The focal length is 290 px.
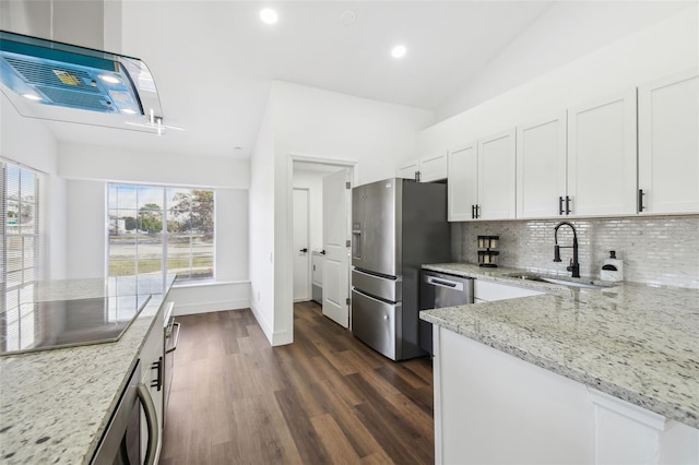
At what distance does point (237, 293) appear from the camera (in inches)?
190

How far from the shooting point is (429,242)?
296cm

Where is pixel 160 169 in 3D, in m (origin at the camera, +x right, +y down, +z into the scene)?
(-2.93, -0.97, 4.51)

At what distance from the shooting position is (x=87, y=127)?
3.62 metres

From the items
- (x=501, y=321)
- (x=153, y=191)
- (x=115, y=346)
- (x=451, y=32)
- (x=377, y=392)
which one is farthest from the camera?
(x=153, y=191)

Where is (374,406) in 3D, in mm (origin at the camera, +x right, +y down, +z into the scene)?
(177, 1257, 2102)

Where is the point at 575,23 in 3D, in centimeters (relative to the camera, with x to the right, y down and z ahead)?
(197, -183, 255)

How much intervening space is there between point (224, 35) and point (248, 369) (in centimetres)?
298

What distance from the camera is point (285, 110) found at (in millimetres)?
3191

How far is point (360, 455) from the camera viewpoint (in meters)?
1.65

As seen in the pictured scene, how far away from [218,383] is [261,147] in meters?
2.79

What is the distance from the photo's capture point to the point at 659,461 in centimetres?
58

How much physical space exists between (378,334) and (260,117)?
10.2ft

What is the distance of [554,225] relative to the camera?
248cm

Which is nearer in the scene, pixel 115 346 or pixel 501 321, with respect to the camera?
pixel 115 346

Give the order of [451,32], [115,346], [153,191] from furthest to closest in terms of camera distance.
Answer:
1. [153,191]
2. [451,32]
3. [115,346]

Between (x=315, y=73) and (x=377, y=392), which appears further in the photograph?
(x=315, y=73)

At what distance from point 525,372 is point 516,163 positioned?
83.7 inches

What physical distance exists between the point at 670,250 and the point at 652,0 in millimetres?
1781

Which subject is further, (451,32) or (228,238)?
(228,238)

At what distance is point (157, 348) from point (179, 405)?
43.0 inches

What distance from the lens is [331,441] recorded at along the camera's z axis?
1.76 m

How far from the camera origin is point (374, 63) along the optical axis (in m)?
3.12
